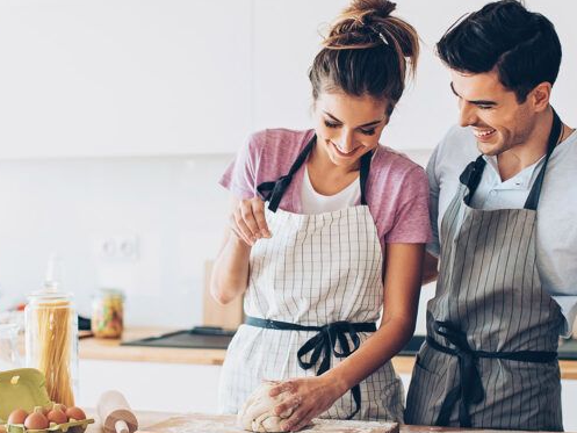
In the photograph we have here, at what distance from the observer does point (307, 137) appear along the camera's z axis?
84.9 inches

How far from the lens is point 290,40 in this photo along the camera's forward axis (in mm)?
3261

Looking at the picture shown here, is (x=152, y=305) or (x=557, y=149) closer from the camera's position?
(x=557, y=149)

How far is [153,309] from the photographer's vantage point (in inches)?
152

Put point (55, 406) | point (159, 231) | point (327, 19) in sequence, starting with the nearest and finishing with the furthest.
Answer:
1. point (55, 406)
2. point (327, 19)
3. point (159, 231)

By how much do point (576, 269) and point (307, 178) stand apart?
22.2 inches

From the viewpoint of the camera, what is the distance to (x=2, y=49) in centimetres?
360

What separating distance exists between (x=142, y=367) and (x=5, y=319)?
667mm

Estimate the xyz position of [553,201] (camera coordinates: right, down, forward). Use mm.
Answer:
(501, -29, 1965)

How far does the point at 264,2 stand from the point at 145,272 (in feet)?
3.81

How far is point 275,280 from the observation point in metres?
2.06

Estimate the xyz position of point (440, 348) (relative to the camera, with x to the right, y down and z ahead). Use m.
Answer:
(0.31, 0.27, 2.09)

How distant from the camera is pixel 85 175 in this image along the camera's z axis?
3.96 meters

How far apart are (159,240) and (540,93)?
2154mm

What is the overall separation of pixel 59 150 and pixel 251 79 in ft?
2.42

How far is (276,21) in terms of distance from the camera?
327cm

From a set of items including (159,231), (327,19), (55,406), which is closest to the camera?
(55,406)

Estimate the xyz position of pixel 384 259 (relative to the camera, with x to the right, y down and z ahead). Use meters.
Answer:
(0.19, 0.09, 2.07)

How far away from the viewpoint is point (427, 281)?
2.32 metres

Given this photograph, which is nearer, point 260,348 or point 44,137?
point 260,348

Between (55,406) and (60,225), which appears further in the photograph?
(60,225)

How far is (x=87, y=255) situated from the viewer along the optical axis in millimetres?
3955

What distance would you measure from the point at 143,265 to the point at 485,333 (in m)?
2.09
